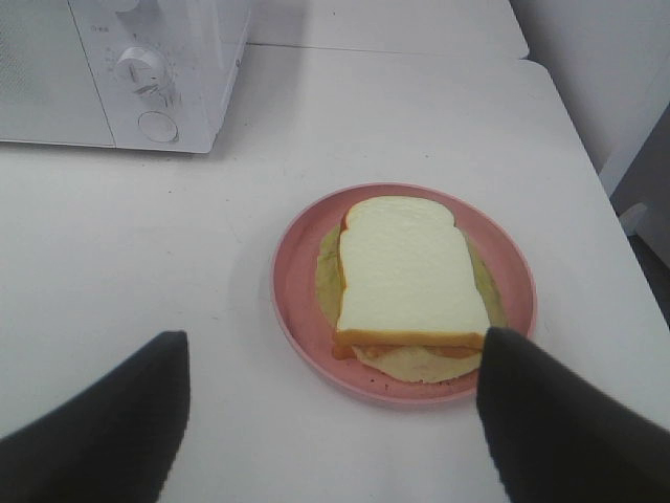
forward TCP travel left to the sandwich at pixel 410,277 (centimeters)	24.8
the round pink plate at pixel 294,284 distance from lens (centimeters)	43.3
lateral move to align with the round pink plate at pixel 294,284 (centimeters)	left 2.7
